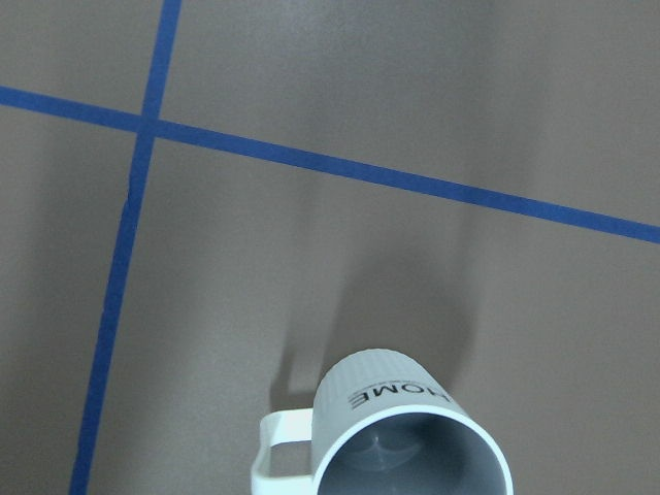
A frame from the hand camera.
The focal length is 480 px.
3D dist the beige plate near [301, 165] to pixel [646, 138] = beige plate not visible
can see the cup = yes
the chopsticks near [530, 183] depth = not in the image
